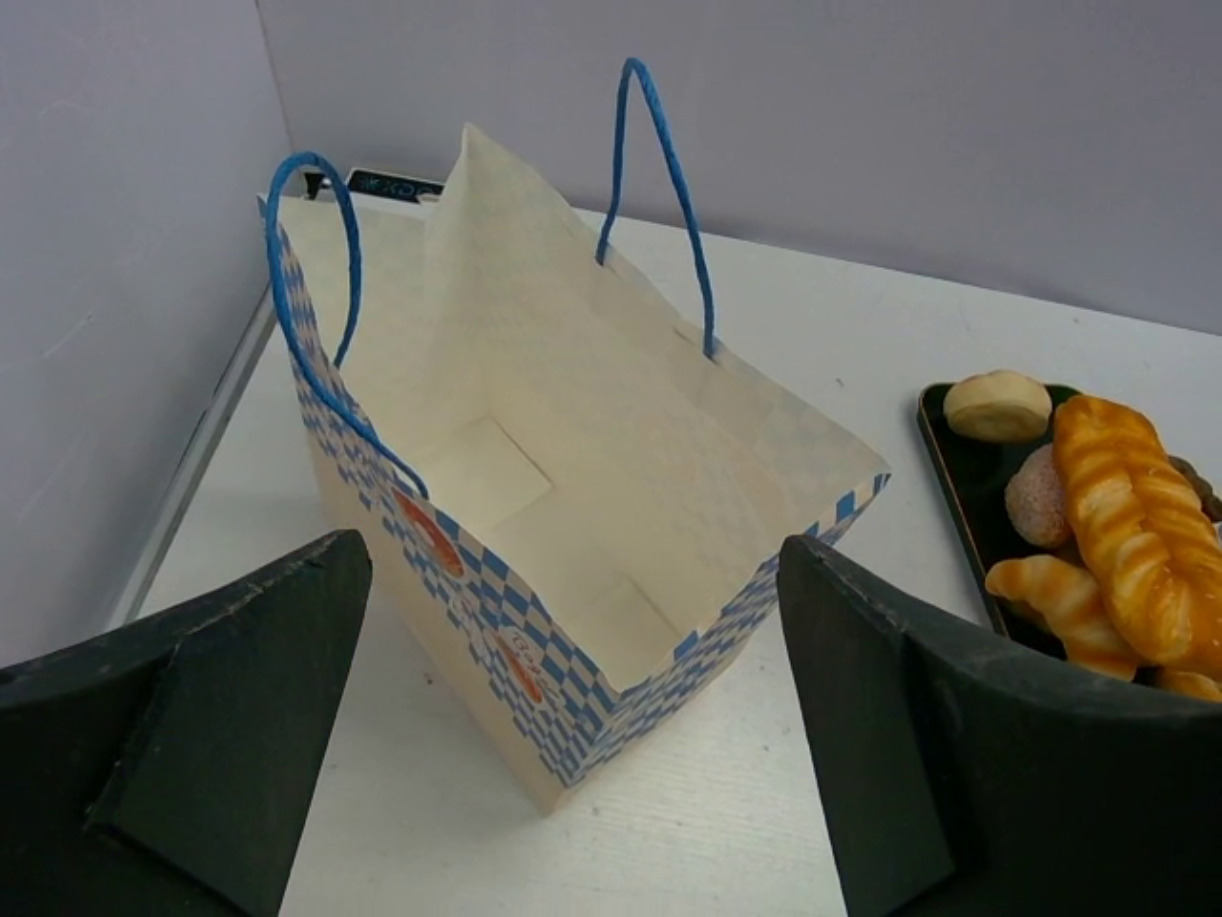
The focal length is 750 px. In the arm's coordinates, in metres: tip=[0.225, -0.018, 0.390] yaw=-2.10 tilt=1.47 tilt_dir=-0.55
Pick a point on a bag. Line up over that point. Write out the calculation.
Bag: pixel (579, 568)
Going straight down, the gripper lands at: (495, 825)
Gap right in the picture ≈ 0.048 m
Gap up in the picture ≈ 0.175 m
Picture right, in the arm's axes = (cos(yaw), sin(yaw)) = (cos(-2.10), sin(-2.10)) = (-0.505, -0.863)
Picture up, in the arm's axes = (-sin(yaw), cos(yaw)) = (0.863, -0.505)
Move = gap right * picture right + gap up * picture up = 0.048 * (-0.505, -0.863) + 0.175 * (0.863, -0.505) = (0.127, -0.130) m
Target = tip + move = (0.225, -0.018) + (0.127, -0.130) = (0.352, -0.148) m
Length of the move = sqrt(0.127^2 + (-0.130)^2) = 0.182 m
Already lined up (within 0.02 m)? 0.182 >= 0.02, so no
